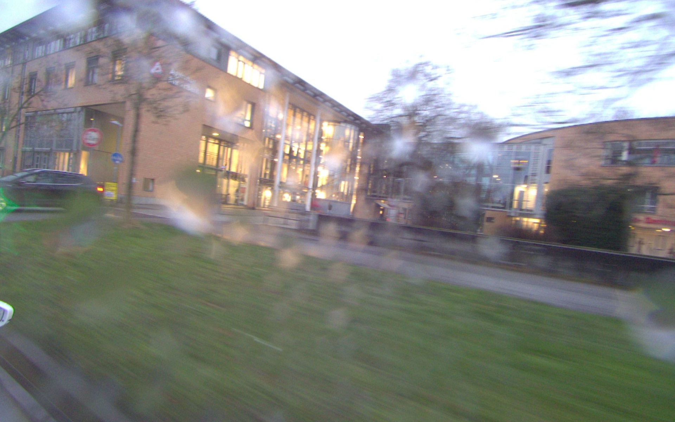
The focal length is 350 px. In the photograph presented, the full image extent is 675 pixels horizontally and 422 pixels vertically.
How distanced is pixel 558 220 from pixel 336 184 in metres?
35.3

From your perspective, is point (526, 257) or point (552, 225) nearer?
point (526, 257)

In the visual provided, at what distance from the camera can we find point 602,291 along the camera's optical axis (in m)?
8.36

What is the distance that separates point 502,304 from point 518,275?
4.54 m

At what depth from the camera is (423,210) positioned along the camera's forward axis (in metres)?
18.5

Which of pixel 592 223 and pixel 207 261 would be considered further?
pixel 592 223

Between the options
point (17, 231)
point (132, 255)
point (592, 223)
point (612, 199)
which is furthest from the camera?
point (592, 223)

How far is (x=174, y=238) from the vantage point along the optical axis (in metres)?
9.13

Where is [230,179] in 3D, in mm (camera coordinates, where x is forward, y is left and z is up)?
(34932, 10922, 3970)

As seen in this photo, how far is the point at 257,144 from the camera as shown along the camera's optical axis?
3253cm

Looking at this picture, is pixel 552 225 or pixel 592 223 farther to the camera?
pixel 552 225

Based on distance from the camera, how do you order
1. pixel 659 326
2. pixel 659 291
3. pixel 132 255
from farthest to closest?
pixel 659 291 > pixel 132 255 > pixel 659 326

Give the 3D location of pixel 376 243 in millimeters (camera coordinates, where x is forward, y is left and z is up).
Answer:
(13094, -1421, -825)

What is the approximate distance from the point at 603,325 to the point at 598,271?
598cm

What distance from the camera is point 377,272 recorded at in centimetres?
734

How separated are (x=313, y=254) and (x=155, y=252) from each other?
141 inches

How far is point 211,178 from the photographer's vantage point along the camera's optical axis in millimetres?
32976

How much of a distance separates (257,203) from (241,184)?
14.1ft

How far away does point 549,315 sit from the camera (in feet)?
16.7

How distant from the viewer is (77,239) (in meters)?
7.52

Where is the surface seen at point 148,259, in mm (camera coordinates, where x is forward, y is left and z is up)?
(6551, 3603, -705)

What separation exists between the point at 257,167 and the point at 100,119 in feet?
72.6

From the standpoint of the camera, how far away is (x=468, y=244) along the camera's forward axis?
449 inches
